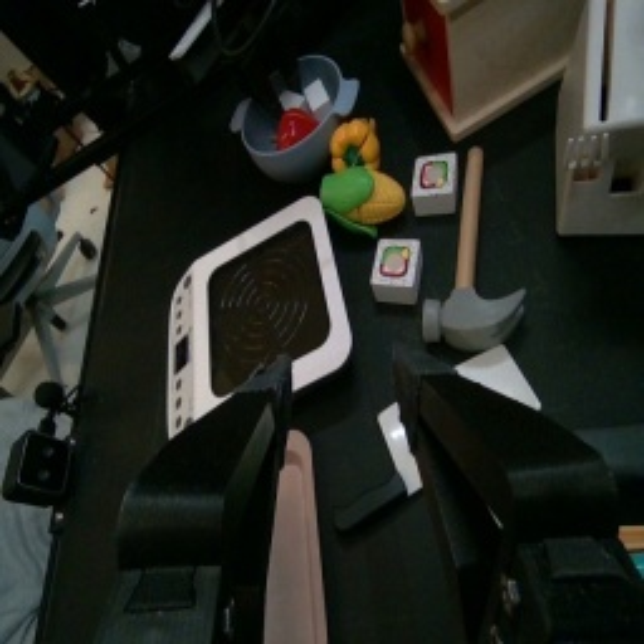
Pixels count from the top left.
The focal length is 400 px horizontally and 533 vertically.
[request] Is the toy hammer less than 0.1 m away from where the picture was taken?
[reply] Nope.
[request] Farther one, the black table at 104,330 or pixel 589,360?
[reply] The black table at 104,330.
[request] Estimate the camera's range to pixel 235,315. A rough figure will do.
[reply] 0.37 m.
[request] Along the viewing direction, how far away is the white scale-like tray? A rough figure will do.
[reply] 0.37 m.
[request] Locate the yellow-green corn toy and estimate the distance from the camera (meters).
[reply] 358,189, 0.37 m
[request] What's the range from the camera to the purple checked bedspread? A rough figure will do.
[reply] I don't see a purple checked bedspread.
